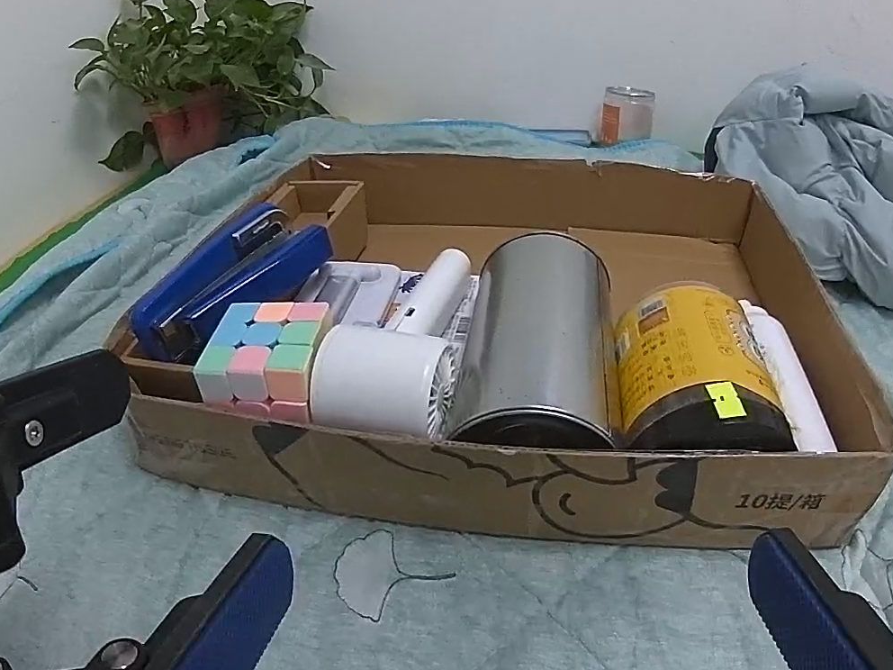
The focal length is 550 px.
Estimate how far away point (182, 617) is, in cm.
7.2
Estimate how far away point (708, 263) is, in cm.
47.2
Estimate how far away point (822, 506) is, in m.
0.232
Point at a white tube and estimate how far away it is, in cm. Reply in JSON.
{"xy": [374, 379], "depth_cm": 23.0}
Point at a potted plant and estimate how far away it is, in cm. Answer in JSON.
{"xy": [203, 54], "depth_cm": 61.8}
